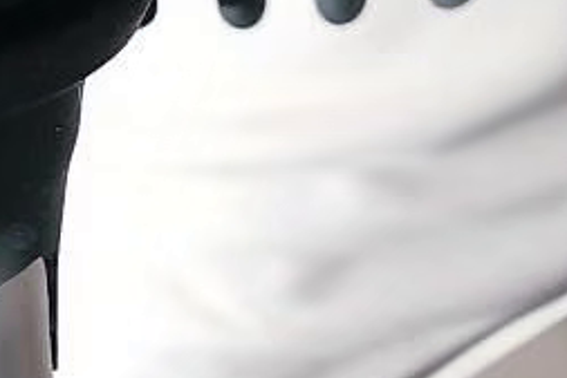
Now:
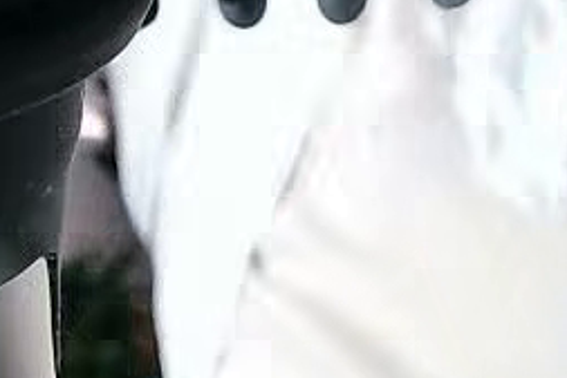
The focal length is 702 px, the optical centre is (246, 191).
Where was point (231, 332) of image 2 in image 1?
out of view
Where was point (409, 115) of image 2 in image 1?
out of view
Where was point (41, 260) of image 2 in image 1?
on the gripper
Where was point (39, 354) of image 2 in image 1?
on the gripper
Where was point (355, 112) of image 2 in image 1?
out of view
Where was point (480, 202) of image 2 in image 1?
out of view
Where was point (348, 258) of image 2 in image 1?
out of view
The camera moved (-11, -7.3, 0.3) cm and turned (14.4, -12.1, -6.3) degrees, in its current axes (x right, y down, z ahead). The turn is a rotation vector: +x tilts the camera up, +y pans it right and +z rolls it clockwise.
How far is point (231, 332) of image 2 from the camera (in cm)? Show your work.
In image 1: out of view, so can't triangulate
Depth by eye ≈ 75.9 cm
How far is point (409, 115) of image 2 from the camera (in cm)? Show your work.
In image 1: out of view, so can't triangulate
Depth by eye ≈ 50.2 cm
